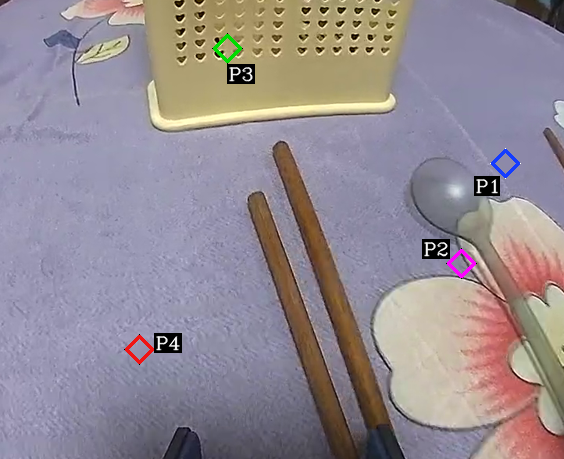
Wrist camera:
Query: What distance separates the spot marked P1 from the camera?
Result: 0.236m
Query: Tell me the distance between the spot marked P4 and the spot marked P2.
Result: 0.122m
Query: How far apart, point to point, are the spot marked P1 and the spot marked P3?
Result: 0.152m
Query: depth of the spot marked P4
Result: 0.141m
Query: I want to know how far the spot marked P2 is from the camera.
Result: 0.178m
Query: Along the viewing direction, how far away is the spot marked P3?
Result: 0.213m
